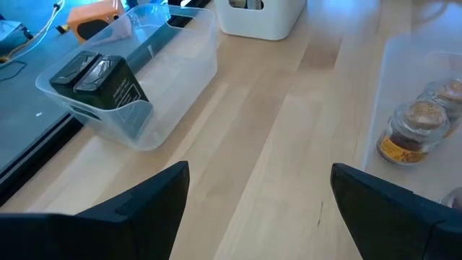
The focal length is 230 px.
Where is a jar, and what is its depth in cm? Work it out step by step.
Location: (417, 126)
Edges: (393, 163), (434, 101)
Span in pixels = √((434 − 393)² + (163 − 101)²) = 74 px
Physical span ≈ 6.4 cm
Depth = focal length × physical span / span in pixels = 230 × 6.4 / 74 = 19.9 cm
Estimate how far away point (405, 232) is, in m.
0.06
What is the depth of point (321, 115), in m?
0.28
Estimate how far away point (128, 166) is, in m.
0.27
